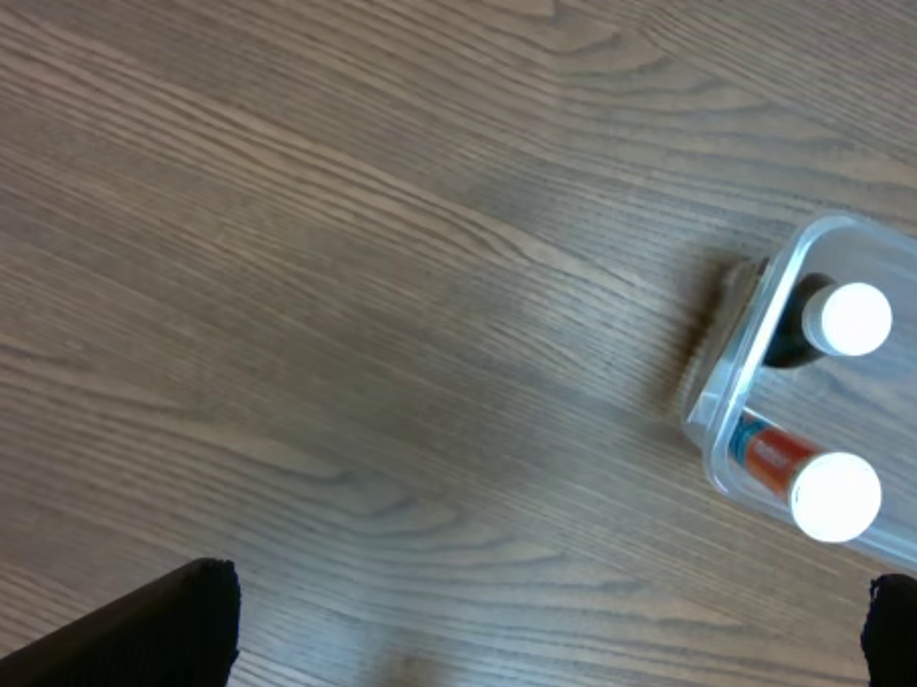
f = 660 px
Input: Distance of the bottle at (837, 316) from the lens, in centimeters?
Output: 26.2 cm.
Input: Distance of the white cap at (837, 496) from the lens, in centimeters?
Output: 24.1 cm.
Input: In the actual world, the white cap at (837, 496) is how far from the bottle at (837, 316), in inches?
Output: 2.8 in.
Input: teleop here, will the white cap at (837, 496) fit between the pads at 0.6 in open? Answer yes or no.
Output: No.
